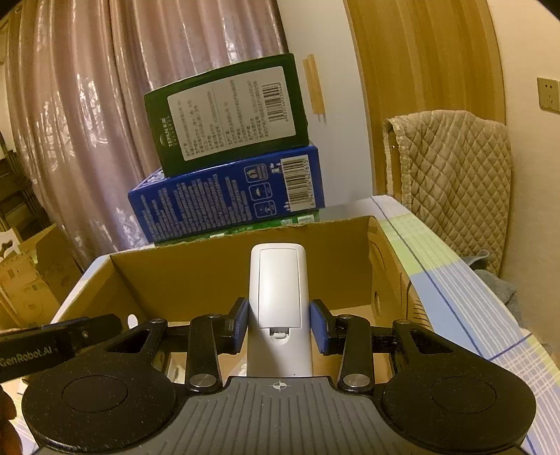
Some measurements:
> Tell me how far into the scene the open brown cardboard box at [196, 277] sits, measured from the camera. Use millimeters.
307 mm.
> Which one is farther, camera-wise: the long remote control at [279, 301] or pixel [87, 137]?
Pixel [87, 137].
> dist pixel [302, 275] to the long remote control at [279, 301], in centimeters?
2.3 cm.
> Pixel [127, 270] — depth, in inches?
12.2 in.
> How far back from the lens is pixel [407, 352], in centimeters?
6.5 cm.
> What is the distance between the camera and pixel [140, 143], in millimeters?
1136 mm.
